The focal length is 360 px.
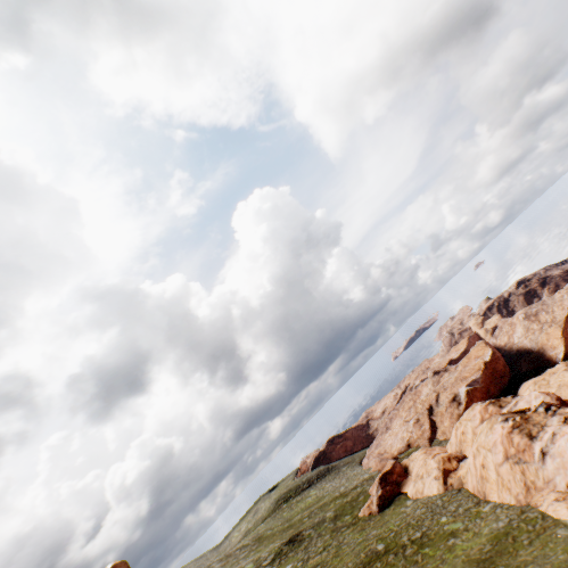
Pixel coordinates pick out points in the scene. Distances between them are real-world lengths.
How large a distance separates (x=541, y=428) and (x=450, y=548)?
1337 centimetres

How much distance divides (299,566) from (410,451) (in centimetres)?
3311

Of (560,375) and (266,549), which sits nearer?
(560,375)

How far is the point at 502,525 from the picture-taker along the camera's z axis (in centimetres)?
3007

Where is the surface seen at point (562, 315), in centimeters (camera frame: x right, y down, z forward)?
(5960, 674, 7432)

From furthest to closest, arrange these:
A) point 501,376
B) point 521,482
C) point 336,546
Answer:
point 501,376, point 336,546, point 521,482

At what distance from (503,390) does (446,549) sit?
5172cm

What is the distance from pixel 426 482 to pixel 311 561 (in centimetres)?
1735

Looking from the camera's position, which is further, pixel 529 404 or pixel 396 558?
pixel 529 404

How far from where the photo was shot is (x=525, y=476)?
32549mm

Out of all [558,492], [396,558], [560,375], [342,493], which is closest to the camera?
[558,492]

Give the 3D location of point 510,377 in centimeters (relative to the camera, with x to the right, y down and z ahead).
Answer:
(4993, 2035, 7796)

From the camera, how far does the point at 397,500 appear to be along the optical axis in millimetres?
51887

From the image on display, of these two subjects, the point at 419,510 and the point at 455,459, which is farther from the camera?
the point at 455,459

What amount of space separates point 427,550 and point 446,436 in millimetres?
36477

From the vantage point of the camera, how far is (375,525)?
46.9 m

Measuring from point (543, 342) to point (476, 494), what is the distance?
5228 centimetres

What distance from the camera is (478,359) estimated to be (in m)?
78.1

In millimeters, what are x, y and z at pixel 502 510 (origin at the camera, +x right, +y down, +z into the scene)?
(19674, 20161, 32507)

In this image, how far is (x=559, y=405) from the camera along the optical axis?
3562cm

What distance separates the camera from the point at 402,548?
36.0 meters

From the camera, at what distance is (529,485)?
32.0 metres

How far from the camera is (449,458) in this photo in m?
47.6
